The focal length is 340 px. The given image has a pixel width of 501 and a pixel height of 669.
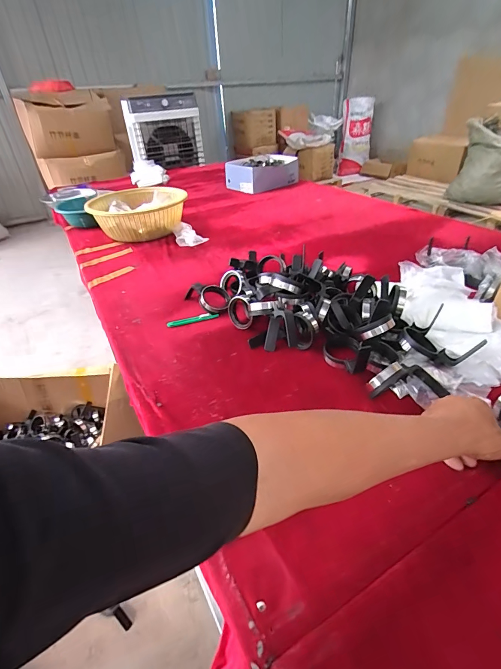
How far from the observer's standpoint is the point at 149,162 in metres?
1.896

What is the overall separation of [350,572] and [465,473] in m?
0.204

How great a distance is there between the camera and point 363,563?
380 millimetres

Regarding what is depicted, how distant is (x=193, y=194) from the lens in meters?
1.639

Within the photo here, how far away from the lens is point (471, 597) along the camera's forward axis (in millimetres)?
345

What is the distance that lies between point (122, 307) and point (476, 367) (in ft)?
2.506

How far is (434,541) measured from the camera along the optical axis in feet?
1.279

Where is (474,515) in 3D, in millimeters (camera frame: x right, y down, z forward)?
(267, 216, 408)

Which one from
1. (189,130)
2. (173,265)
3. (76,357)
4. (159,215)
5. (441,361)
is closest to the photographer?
(441,361)

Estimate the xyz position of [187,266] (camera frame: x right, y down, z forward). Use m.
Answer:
(-0.191, -0.207, 1.033)

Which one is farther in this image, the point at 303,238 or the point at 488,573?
the point at 303,238

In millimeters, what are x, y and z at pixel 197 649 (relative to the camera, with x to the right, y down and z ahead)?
(-134, 786, 854)

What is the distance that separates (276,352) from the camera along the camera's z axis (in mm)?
674

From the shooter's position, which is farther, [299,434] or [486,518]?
[486,518]

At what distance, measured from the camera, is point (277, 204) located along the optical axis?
4.866 feet

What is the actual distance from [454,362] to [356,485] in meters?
0.411

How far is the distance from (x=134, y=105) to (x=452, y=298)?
2387 mm

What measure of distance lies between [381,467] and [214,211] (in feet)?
4.510

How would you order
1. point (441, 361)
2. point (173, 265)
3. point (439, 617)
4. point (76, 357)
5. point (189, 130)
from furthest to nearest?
1. point (189, 130)
2. point (76, 357)
3. point (173, 265)
4. point (441, 361)
5. point (439, 617)

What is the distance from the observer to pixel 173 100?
2.360m

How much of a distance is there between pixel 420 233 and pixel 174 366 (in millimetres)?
991

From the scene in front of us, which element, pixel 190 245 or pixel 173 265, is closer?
pixel 173 265

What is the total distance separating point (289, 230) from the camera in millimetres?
1218
